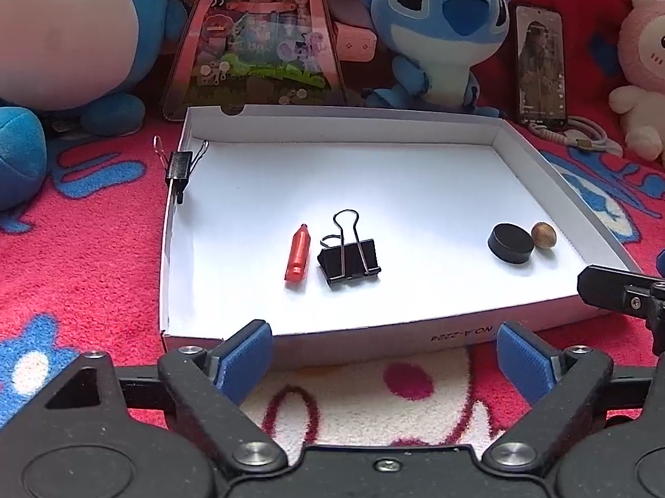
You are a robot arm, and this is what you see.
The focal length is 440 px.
Using clock directions with 12 straight ahead, is the shallow black round lid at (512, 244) nearer 3 o'clock or 9 o'clock for someone behind the camera facing the same way?
3 o'clock
Suppose the black metal binder clip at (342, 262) gets towed away from the phone. Which side of the black metal binder clip is at the front, left or right?
left
Suppose the phone is rotated so it points at the black metal binder clip. Does it then point left or right in the camera's view?
left
Suppose the phone gets the label 'smaller item' and the shallow black round lid gets 'larger item'. Is that labeling mistaken?
yes
In the sentence 'the shallow black round lid is ___ than the phone', which word makes the sentence true, bigger or smaller?
smaller
